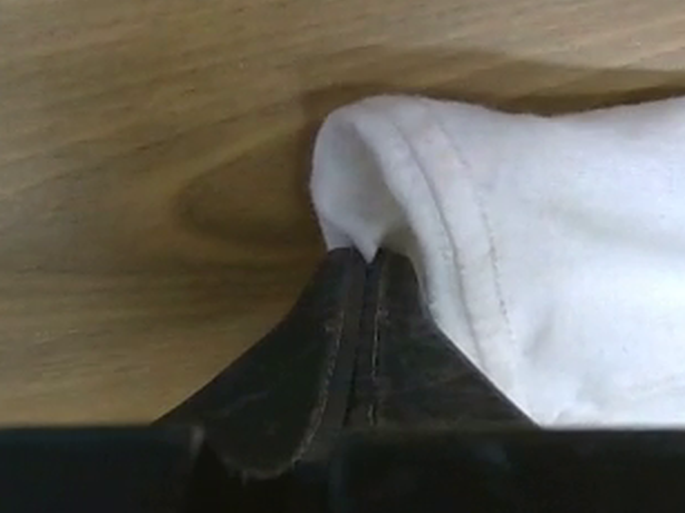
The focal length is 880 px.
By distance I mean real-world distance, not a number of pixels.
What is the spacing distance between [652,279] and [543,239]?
0.082 ft

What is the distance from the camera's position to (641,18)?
143 mm

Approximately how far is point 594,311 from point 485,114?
1.68 inches

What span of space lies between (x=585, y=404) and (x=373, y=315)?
0.247 ft

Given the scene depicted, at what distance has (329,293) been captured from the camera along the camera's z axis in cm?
12.0

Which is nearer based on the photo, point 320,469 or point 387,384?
point 320,469

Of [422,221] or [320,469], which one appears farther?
[422,221]

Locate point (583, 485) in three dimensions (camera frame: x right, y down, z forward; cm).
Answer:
(0.9, 0.9, 3.3)

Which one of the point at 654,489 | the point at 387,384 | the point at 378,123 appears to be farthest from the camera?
the point at 378,123

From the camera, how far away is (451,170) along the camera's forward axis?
5.47 inches

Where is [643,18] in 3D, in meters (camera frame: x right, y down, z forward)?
(0.052, -0.041, 0.143)

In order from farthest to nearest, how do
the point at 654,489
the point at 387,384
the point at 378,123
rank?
the point at 378,123 → the point at 387,384 → the point at 654,489

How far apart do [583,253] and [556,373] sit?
25mm

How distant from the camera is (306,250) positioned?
0.499 feet

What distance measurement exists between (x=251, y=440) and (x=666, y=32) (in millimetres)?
109

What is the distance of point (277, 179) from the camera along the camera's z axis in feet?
0.47

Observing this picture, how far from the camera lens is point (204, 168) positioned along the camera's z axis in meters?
0.14

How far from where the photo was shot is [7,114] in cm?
13.1

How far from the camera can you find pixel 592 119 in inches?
5.77

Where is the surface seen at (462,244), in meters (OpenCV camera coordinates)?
(0.020, -0.002, 0.142)

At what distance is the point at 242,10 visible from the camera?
0.13 metres
